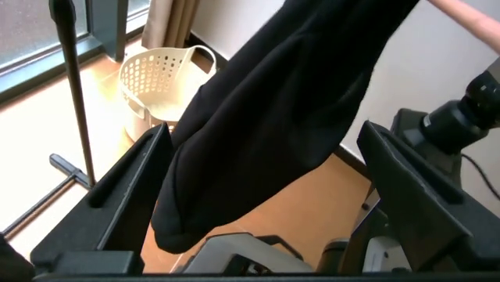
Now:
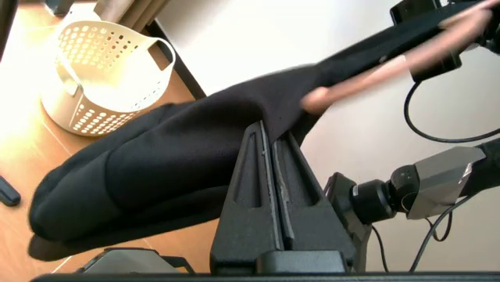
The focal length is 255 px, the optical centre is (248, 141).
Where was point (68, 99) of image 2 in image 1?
[141, 122]
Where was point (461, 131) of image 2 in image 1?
out of view
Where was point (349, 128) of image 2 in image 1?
[418, 62]
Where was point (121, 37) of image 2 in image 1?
[166, 57]
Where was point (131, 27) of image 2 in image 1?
[173, 46]
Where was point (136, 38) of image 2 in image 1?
[178, 54]
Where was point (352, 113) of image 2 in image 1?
[416, 43]
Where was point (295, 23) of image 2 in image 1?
out of view
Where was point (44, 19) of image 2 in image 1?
[110, 67]
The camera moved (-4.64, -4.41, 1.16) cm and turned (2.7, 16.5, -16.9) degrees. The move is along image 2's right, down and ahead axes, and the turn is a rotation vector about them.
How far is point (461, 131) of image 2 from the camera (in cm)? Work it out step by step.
Same point in image 1: out of view, so can't triangulate
Estimated depth ≈ 106.8 cm
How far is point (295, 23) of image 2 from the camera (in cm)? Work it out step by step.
Same point in image 1: out of view, so can't triangulate
Estimated depth ≈ 117.5 cm
